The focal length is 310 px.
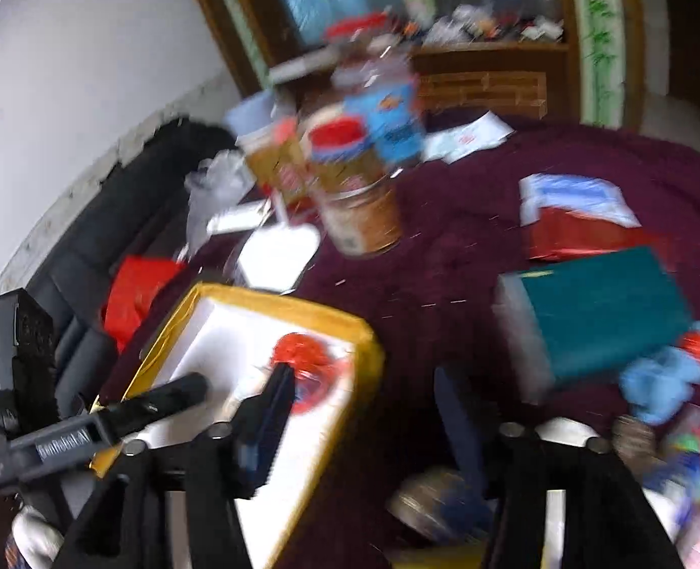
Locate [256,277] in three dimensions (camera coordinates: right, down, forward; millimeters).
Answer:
(-113, -8, 365)

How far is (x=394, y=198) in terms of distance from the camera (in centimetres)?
30.1

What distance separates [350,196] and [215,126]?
4.364 ft

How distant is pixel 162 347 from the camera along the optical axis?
0.293m

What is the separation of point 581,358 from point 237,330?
30.6cm

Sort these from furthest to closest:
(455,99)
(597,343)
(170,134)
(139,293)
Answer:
(170,134), (455,99), (139,293), (597,343)

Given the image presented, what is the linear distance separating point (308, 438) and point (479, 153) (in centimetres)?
42.3

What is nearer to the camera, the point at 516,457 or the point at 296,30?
the point at 516,457

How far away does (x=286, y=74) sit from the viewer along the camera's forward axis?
1.083 metres

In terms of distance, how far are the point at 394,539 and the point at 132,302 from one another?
0.862m

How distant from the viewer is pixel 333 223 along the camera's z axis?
1.008 ft

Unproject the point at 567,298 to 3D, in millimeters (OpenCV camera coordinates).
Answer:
(143, 9, 169)

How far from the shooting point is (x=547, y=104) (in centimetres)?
77.4

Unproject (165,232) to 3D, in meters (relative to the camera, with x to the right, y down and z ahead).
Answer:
(-0.728, -0.206, 1.062)

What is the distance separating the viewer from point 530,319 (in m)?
0.172

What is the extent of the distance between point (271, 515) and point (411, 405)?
5.48 inches

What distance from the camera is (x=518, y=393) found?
0.191 m

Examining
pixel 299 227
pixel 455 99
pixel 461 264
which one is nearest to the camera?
pixel 461 264

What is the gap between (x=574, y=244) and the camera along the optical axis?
9.07 inches

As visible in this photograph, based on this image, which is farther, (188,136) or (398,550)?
(188,136)

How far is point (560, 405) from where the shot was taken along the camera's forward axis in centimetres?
17.3

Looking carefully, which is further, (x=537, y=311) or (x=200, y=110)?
(x=200, y=110)

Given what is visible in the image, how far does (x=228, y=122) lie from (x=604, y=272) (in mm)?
457
